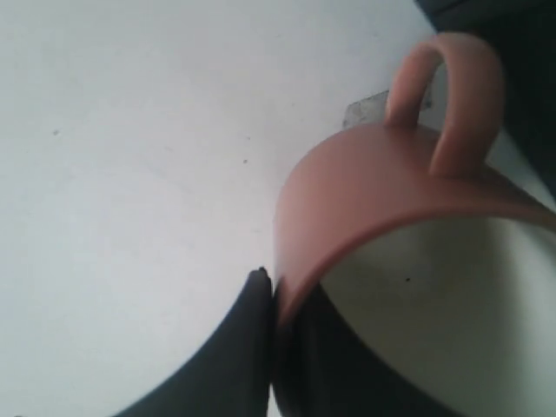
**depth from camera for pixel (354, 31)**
Close to 20.2 cm.

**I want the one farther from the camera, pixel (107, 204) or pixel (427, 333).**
Probably pixel (107, 204).

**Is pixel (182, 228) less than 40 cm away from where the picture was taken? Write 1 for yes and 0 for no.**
1

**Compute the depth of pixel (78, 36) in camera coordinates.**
Pixel (78, 36) sits about 18.7 cm away.

